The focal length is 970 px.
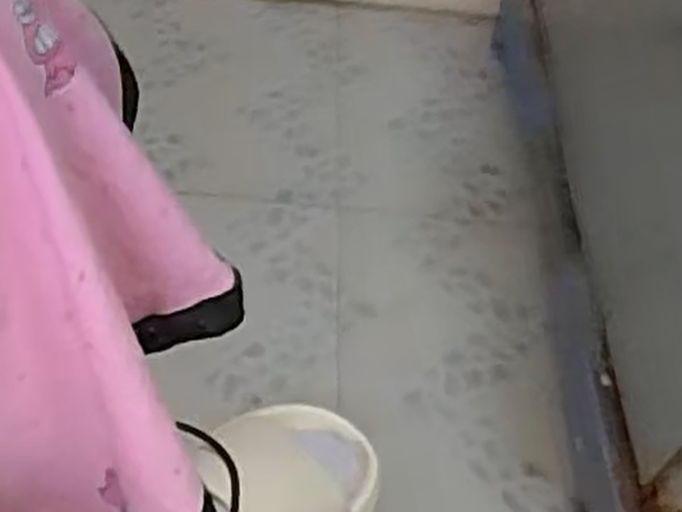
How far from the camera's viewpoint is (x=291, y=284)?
83.0 centimetres

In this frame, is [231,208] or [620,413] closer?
[620,413]

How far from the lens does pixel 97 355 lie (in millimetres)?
363

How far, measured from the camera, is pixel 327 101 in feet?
3.281

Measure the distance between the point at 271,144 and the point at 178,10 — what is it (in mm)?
238

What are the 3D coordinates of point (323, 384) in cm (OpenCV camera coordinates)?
(-1.6, 10.0, 78.8)

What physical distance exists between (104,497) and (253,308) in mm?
354

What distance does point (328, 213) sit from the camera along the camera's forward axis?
89.3 centimetres

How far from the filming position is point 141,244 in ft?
1.339

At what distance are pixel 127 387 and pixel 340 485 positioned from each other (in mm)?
333

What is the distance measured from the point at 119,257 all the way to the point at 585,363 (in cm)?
44.5

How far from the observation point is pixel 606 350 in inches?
28.73

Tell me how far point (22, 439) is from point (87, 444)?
0.094 ft

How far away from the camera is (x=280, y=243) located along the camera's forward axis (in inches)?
33.66

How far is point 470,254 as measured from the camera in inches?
34.71

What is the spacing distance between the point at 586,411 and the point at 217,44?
0.534 meters

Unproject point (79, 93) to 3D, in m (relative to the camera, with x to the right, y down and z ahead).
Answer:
(-0.098, -0.060, 0.349)

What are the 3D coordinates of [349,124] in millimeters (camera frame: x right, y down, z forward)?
(7, -135, 973)

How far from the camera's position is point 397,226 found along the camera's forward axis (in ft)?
2.881
